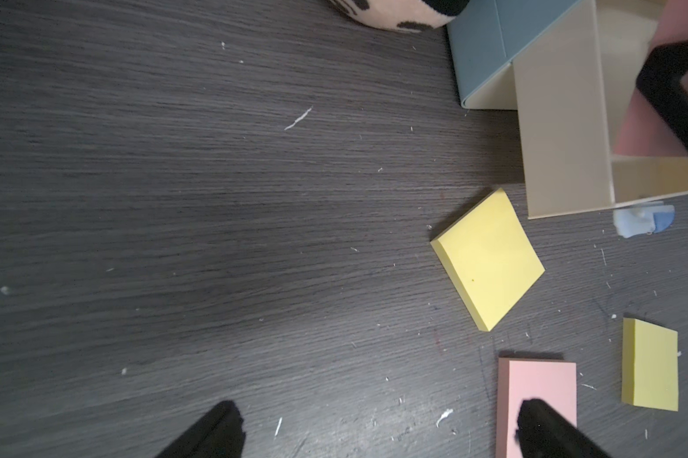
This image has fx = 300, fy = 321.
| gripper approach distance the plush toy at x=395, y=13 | 15 cm. |
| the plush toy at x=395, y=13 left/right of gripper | Right. |
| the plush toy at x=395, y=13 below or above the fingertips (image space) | Above. |
